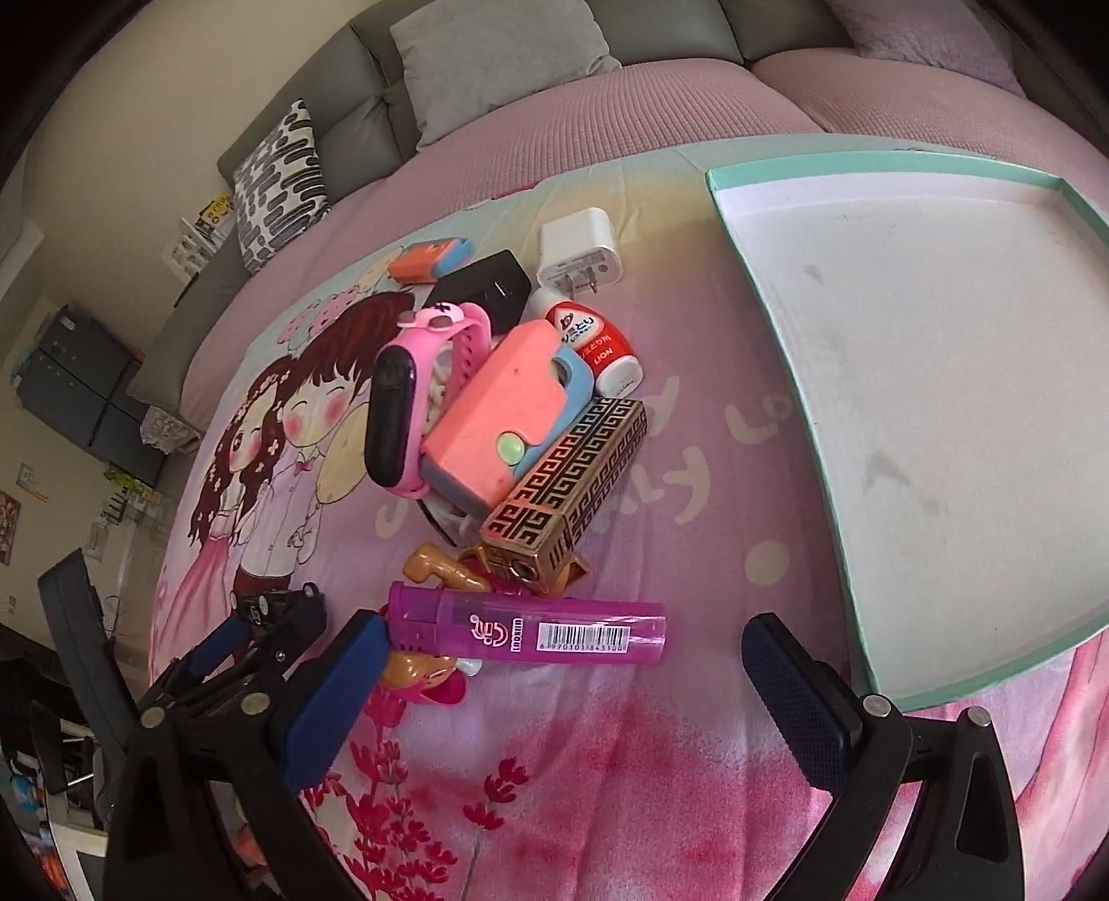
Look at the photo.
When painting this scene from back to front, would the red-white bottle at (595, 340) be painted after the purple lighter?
No.
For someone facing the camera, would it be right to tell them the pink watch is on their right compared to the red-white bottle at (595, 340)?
Yes.
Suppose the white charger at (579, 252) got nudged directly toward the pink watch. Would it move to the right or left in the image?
Left.
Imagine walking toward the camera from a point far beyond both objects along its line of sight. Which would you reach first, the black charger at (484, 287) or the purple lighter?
The black charger.
